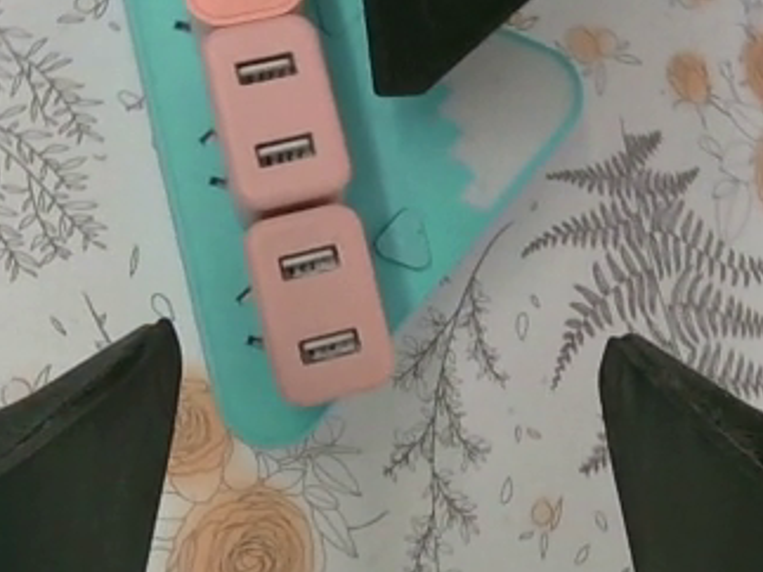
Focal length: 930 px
Suppose the plug at 329,343 gets towed away from the teal triangular socket at 445,159. Which side of the plug at 329,343 is at the front, left or right?

Left.

If the robot must leave behind whichever item appears nearer the top of the photo, which of the plug at 329,343 or the teal triangular socket at 445,159 does it take?

The plug.

If the box drawn around the plug at 329,343 is expanded until it covers the teal triangular socket at 445,159 too, which vertical edge of the box stays where it was, the right or left one?

Left.

Treating the picture as a map oriented with north at the top, which is further south: the plug at 329,343 or the teal triangular socket at 445,159?

The plug.

